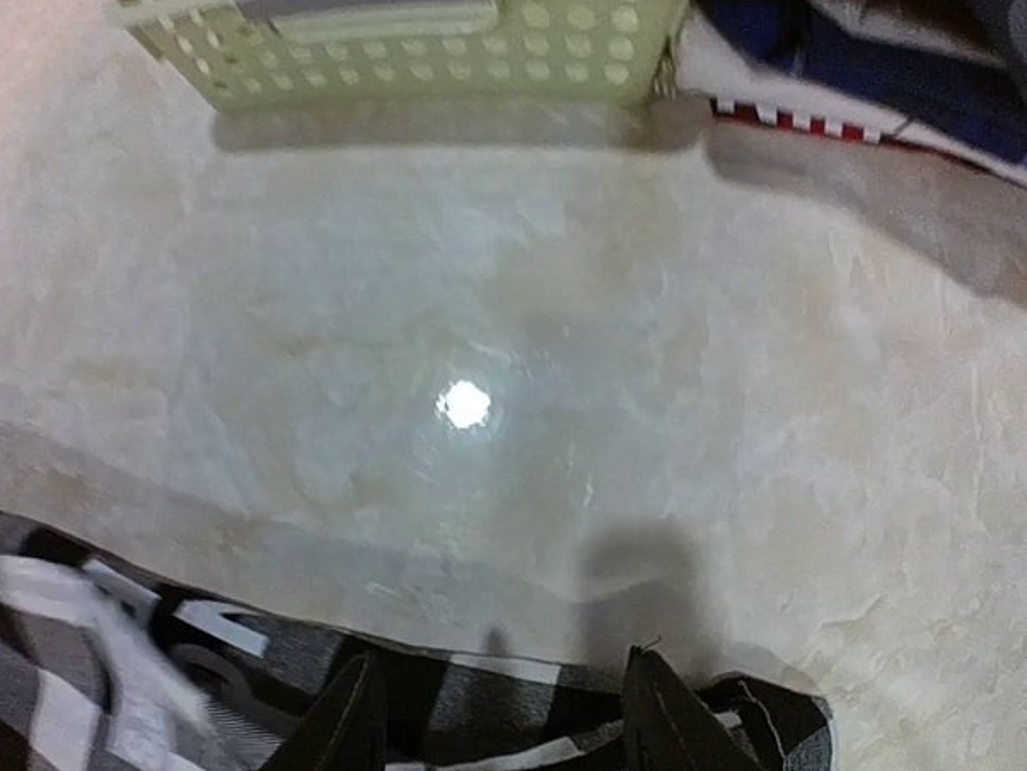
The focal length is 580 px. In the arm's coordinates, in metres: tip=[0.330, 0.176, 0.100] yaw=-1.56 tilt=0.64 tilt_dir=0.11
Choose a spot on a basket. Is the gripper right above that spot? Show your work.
Basket: pixel (575, 36)
Spot straight below the gripper: (524, 600)
Offset right in the image ≈ 0.026 m
Offset up in the image ≈ 0.183 m
Image right, in the arm's axes = (cos(yaw), sin(yaw)) = (cos(-1.56), sin(-1.56)) = (0.011, -1.000)
Image up, in the arm's axes = (-sin(yaw), cos(yaw)) = (1.000, 0.011)
Move = offset right × image right + offset up × image up = 0.026 × (0.011, -1.000) + 0.183 × (1.000, 0.011) = (0.183, -0.024) m
Goal = tip + move = (0.330, 0.176) + (0.183, -0.024) = (0.513, 0.152) m
Distance to move = √(0.183² + (-0.024)²) = 0.185 m
Lined up (within 0.02 m)? 0.185 ≥ 0.02, so no
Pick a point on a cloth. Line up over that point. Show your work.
Cloth: pixel (478, 725)
Spot straight below the gripper: (524, 600)
Offset right in the image ≈ -0.013 m
Offset up in the image ≈ -0.036 m
Image right, in the arm's axes = (cos(yaw), sin(yaw)) = (cos(-1.56), sin(-1.56)) = (0.011, -1.000)
Image up, in the arm's axes = (-sin(yaw), cos(yaw)) = (1.000, 0.011)
Move = offset right × image right + offset up × image up = -0.013 × (0.011, -1.000) + (-0.036) × (1.000, 0.011) = (-0.036, 0.013) m
Goal = tip + move = (0.330, 0.176) + (-0.036, 0.013) = (0.294, 0.189) m
Distance to move = √((-0.036)² + 0.013²) = 0.038 m
Lined up before moving (within 0.02 m)? 0.038 ≥ 0.02, so no
